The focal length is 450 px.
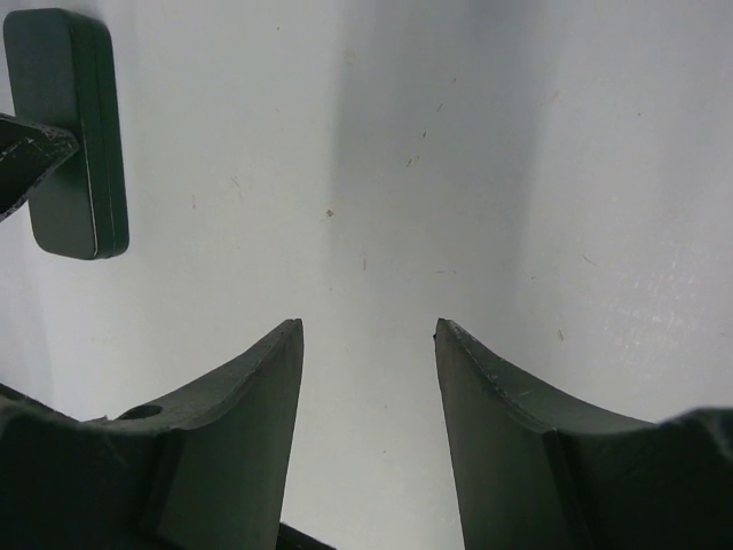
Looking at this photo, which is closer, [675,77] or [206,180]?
[675,77]

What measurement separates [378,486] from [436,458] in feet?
0.17

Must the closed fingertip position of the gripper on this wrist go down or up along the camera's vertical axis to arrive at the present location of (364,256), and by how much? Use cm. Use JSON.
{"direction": "up", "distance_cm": 3.0}

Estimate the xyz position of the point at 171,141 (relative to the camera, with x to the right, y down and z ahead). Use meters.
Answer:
(-0.135, -0.092, 0.299)

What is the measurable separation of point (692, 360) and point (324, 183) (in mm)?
207

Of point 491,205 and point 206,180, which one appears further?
point 206,180

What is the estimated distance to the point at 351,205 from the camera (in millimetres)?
257

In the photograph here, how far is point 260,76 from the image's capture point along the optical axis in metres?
0.26

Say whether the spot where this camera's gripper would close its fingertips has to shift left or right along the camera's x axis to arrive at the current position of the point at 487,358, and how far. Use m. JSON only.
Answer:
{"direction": "right", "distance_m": 0.029}

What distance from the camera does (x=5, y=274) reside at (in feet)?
1.37

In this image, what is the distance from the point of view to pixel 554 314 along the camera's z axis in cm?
22.6

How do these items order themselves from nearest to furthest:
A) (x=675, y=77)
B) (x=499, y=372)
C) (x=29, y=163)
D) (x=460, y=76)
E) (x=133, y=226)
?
(x=499, y=372)
(x=675, y=77)
(x=460, y=76)
(x=29, y=163)
(x=133, y=226)

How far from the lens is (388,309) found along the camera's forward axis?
264 mm

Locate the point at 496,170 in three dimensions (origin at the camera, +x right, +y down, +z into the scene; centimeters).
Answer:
(6.2, -5.3, 22.1)

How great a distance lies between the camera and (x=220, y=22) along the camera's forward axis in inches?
10.34

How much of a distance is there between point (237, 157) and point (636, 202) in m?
0.22

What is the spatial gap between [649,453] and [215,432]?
2.30 inches

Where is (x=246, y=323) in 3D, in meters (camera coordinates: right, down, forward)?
(-0.087, 0.032, 0.311)

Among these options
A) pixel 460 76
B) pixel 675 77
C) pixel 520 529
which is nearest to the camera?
pixel 520 529

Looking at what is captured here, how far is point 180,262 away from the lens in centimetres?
32.3

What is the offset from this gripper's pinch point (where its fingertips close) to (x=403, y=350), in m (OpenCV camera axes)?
(0.020, 0.026, 0.117)

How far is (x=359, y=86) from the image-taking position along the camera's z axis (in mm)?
239

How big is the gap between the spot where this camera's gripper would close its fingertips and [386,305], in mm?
115

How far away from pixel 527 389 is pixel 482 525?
0.03 m

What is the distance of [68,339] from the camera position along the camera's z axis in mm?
402

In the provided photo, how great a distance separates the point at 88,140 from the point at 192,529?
30.6 centimetres

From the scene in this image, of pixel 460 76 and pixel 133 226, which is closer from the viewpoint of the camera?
pixel 460 76
